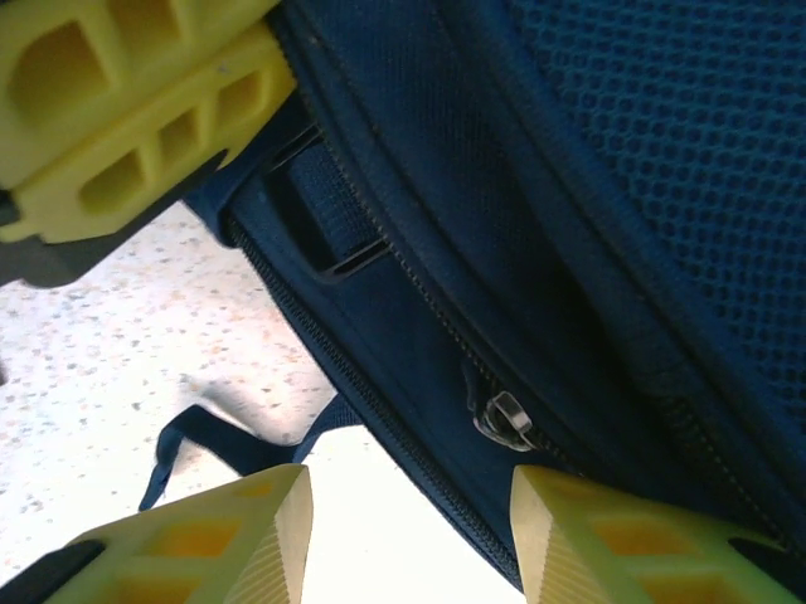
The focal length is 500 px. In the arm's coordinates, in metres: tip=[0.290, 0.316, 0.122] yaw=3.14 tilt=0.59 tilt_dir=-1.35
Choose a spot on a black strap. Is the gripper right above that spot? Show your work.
Black strap: pixel (247, 453)
Where the gripper would land: (425, 467)
Error right in the image ~ -0.085 m
Error up in the image ~ -0.012 m (measured parallel to the ground, though from here the point appears above the landing spot)
Image right, in the arm's axes = (cos(yaw), sin(yaw)) = (cos(3.14), sin(3.14)) = (-1.000, 0.002)
Image up, in the arm's axes = (-sin(yaw), cos(yaw)) = (-0.002, -1.000)
Move = error right * image right + error up * image up = -0.085 * (-1.000, 0.002) + (-0.012) * (-0.002, -1.000) = (0.085, 0.012) m
Goal = tip + move = (0.290, 0.316) + (0.085, 0.012) = (0.375, 0.328) m
Length of the move = sqrt(0.085**2 + 0.012**2) = 0.086 m
Lined up (within 0.02 m)? 0.086 >= 0.02, so no
